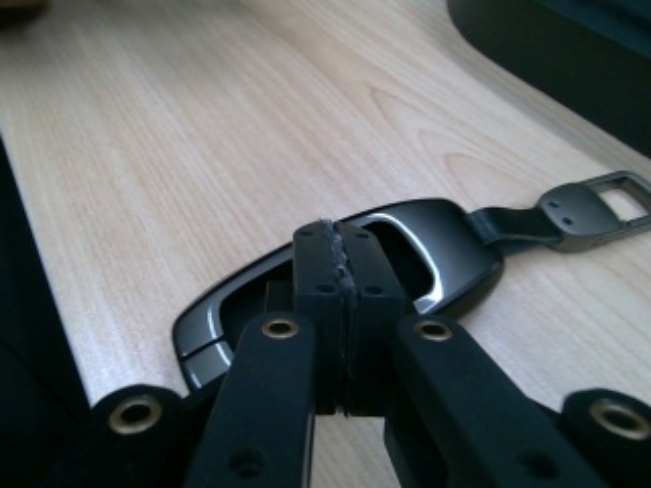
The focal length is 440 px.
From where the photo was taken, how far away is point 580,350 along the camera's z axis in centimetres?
12.2

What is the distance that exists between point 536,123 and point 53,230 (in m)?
0.18

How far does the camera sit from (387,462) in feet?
0.34

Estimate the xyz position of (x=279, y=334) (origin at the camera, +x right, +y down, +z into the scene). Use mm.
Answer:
(-7, 15, 71)

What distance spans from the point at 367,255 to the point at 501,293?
0.06 m

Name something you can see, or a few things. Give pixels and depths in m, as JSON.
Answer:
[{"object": "dark key fob", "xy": [432, 253], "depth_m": 0.118}]

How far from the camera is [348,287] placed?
0.08 m

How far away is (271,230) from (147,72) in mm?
106

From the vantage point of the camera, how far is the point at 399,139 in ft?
0.55

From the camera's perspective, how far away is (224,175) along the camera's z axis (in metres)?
0.16

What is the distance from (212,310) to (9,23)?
0.21 meters

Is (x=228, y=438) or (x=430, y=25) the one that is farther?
(x=430, y=25)

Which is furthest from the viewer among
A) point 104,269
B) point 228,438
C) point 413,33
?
point 413,33

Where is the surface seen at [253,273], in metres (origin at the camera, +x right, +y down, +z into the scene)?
(-0.016, 0.007, 0.098)

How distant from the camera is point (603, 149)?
16.6cm

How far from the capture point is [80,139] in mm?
166

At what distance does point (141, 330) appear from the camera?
0.400 feet

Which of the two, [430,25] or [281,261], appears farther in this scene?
[430,25]
